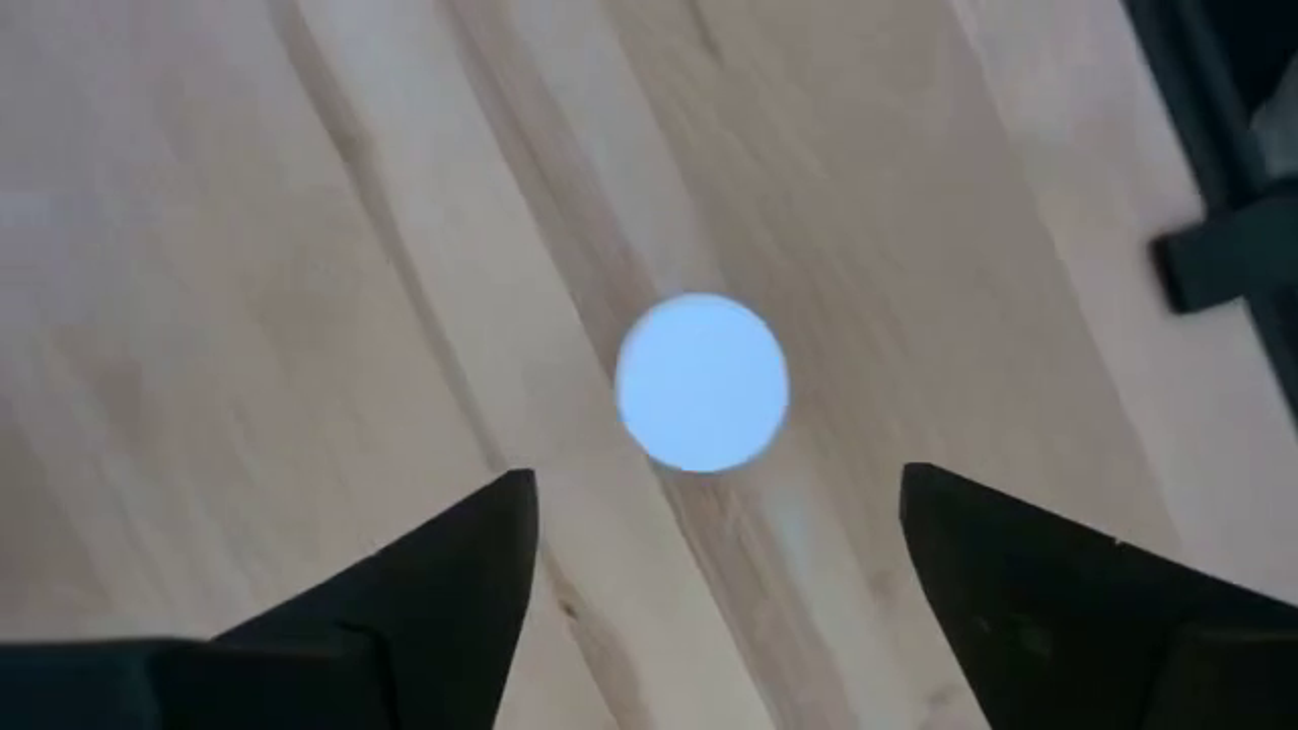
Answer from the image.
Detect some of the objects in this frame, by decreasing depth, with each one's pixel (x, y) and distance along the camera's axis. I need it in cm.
black plastic frame: [1213, 63], 19.5 cm
white round object: [702, 382], 13.7 cm

